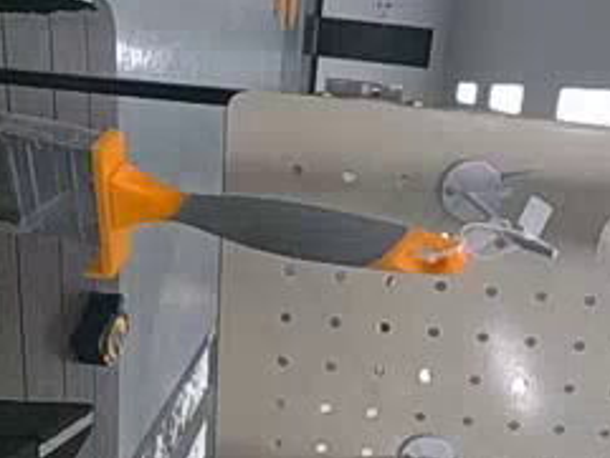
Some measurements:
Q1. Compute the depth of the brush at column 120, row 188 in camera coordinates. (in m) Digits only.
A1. 0.212

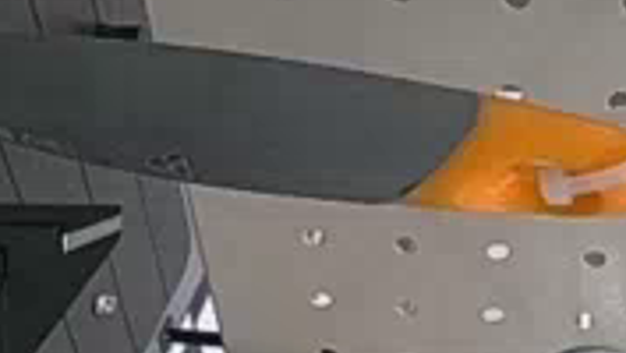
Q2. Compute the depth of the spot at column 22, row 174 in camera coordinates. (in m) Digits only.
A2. 0.651

